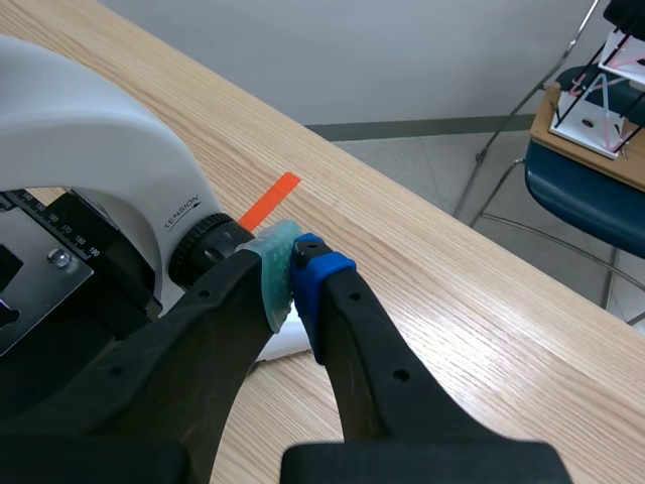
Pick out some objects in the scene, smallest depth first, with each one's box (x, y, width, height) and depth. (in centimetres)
- white stapler-like machine: [0, 36, 308, 324], 19.5 cm
- orange tape strip: [238, 172, 62, 59], 43.2 cm
- blue chair: [470, 141, 175, 168], 83.1 cm

